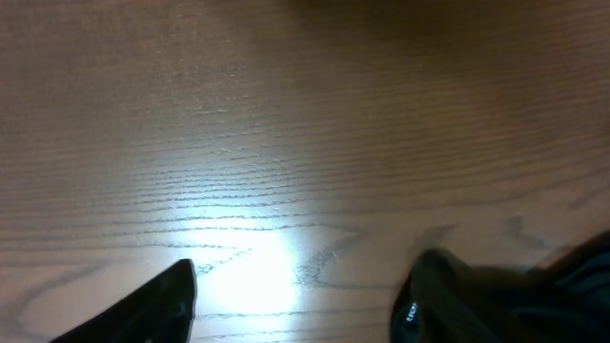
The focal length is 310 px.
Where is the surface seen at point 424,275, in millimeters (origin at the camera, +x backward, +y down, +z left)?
(-87, 30, -35)

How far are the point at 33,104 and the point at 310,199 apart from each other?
0.19 meters

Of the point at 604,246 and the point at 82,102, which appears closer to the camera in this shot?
the point at 82,102

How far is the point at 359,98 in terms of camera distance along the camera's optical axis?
0.703ft

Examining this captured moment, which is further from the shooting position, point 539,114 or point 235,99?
point 539,114

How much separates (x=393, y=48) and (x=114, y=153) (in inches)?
7.96

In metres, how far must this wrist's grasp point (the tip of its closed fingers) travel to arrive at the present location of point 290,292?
0.17

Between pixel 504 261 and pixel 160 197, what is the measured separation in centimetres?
28.2

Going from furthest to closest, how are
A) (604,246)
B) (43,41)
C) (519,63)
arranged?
1. (604,246)
2. (519,63)
3. (43,41)

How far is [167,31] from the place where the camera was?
19.3 centimetres

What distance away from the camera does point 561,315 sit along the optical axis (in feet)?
0.80

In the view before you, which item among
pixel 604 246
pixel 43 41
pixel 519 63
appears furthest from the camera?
pixel 604 246

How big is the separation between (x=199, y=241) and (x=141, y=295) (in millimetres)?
170

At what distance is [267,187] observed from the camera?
0.23 meters

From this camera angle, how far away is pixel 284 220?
0.766 feet

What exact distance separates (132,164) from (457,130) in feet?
0.77

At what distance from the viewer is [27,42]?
0.616 ft

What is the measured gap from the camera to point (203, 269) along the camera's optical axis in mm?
238

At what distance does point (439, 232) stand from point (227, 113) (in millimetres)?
187

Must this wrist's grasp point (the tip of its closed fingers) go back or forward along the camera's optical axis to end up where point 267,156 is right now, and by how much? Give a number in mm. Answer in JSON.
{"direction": "forward", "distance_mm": 125}

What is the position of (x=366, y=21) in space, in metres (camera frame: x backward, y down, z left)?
(-0.202, -0.097, -0.042)

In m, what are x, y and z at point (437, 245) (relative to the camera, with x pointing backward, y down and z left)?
(-0.250, 0.061, -0.110)

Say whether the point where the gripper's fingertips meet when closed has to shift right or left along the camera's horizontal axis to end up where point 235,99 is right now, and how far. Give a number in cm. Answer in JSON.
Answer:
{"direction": "left", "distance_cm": 4.4}

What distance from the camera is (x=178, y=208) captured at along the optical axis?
224mm

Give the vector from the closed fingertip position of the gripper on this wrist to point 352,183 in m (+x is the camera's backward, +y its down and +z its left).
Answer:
(-0.135, -0.025, -0.037)

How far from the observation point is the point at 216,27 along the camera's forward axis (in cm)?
19.5

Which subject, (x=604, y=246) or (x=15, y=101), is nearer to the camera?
(x=15, y=101)
